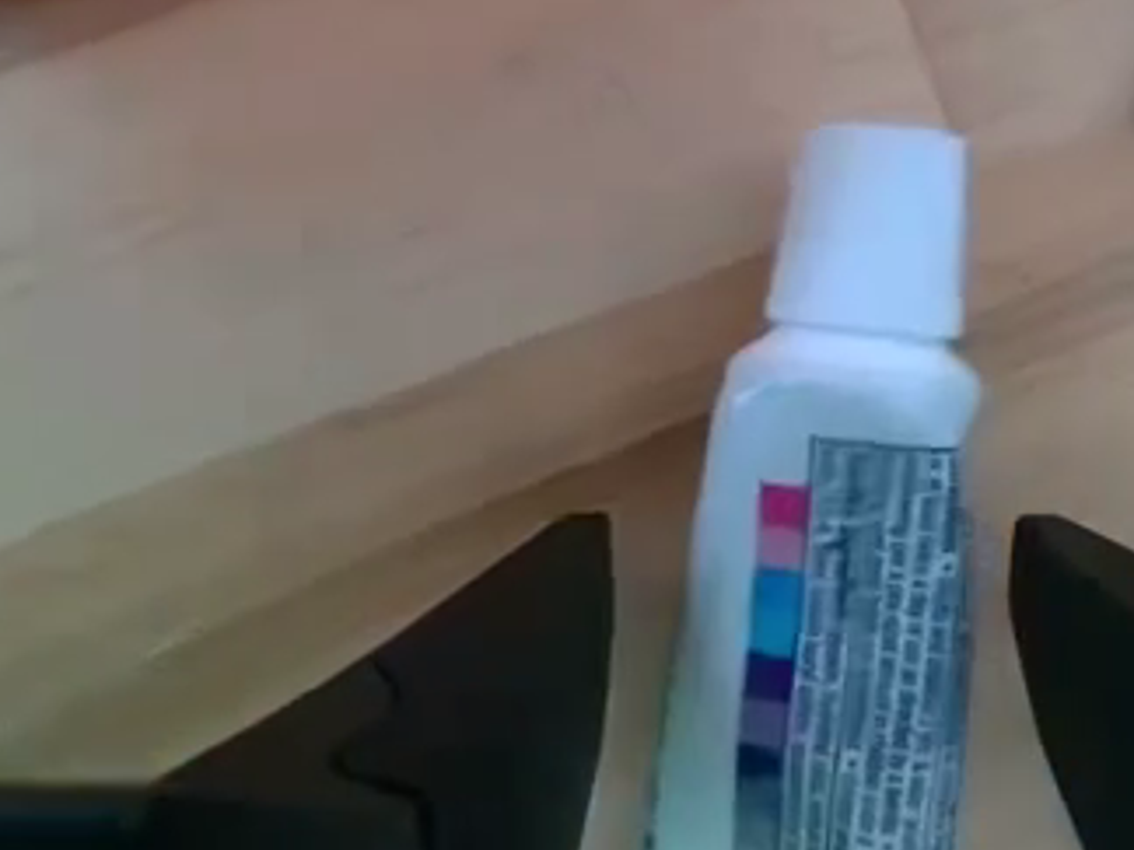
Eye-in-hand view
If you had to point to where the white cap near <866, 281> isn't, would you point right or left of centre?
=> Left
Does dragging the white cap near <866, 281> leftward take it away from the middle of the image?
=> No
